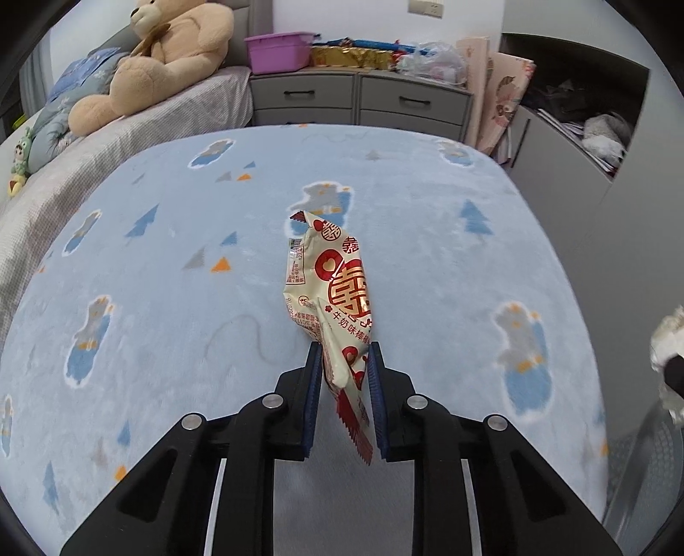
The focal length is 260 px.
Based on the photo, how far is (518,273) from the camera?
189 mm

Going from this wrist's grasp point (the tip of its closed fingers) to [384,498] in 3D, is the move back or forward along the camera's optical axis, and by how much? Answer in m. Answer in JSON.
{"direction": "back", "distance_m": 0.029}

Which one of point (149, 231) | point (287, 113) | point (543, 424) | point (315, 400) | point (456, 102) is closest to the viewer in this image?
point (315, 400)

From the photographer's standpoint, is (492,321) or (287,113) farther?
(287,113)

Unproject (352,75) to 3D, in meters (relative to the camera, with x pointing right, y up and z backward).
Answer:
(0.034, 0.850, -0.776)

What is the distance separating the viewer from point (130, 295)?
0.166m

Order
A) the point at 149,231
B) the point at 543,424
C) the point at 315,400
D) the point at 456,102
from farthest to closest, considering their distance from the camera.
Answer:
the point at 456,102 > the point at 149,231 > the point at 543,424 > the point at 315,400

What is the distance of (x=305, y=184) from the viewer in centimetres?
24.8

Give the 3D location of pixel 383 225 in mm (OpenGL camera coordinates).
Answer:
(33, 56, -214)

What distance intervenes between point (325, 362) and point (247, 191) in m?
0.210

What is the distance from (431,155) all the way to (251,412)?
1.152 ft

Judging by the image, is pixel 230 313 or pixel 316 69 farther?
pixel 316 69

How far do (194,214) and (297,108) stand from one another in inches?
38.50

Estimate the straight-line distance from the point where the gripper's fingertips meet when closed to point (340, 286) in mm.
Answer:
38

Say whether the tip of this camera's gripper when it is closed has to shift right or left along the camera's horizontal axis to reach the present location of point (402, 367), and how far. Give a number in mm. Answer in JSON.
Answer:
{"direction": "right", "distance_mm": 34}

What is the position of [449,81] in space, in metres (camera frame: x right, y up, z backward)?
(0.434, 0.863, -0.753)

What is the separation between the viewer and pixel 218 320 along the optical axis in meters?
0.158

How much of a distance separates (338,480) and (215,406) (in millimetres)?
78

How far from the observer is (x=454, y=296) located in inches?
6.87

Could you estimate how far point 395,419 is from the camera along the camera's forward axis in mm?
73

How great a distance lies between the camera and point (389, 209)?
0.228 m

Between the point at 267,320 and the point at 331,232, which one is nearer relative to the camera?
the point at 331,232

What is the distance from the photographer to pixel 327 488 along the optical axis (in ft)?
0.345

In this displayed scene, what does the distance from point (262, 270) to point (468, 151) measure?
0.355 metres

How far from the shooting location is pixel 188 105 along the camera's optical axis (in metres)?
0.534

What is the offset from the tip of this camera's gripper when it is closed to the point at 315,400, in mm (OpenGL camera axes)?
(-10, -4, 42)

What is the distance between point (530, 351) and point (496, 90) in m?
1.282
